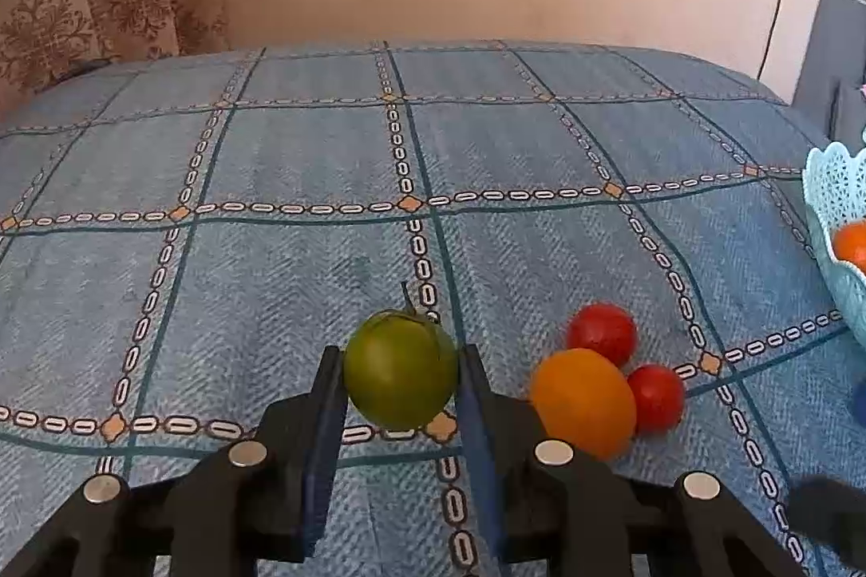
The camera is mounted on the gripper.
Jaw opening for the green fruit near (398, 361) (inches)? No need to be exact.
1 inch.
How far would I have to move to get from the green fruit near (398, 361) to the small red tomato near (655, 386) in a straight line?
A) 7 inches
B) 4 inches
B
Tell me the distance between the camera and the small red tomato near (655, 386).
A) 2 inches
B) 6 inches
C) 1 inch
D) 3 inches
B
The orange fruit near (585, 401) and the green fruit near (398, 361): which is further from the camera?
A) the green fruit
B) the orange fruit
B
